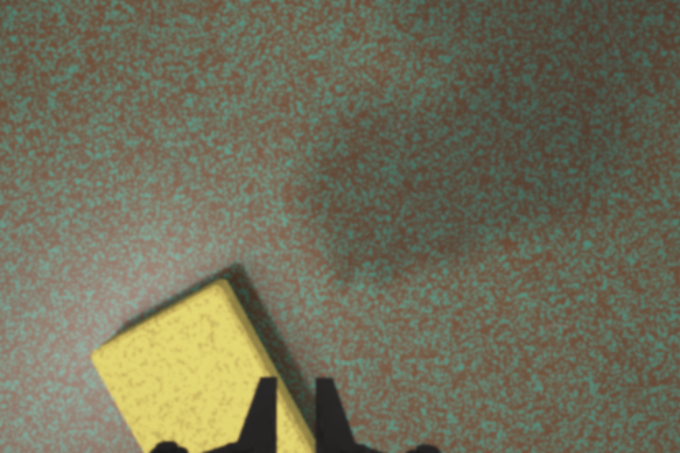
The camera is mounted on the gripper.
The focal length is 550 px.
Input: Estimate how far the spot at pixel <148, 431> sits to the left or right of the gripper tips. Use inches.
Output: 3 in left
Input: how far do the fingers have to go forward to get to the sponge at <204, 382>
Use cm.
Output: roughly 9 cm
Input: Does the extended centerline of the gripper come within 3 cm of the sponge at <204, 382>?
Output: no
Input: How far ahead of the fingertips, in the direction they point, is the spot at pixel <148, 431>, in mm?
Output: roughly 91 mm
